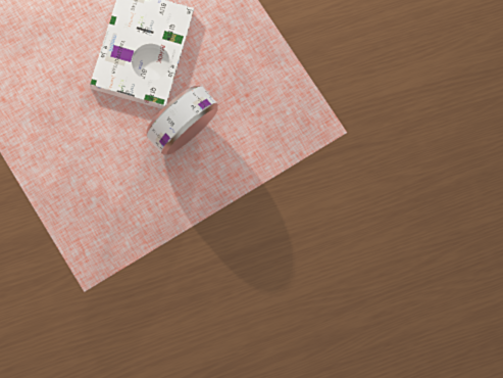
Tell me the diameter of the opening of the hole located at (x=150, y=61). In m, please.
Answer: 0.046
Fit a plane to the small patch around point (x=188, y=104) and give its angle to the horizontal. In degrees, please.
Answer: 8
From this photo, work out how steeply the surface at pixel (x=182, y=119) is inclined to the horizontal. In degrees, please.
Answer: 13
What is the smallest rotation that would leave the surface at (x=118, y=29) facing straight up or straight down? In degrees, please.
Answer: 0
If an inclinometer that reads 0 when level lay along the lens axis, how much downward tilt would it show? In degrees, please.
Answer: 75
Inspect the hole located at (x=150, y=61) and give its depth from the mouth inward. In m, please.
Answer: 0.012
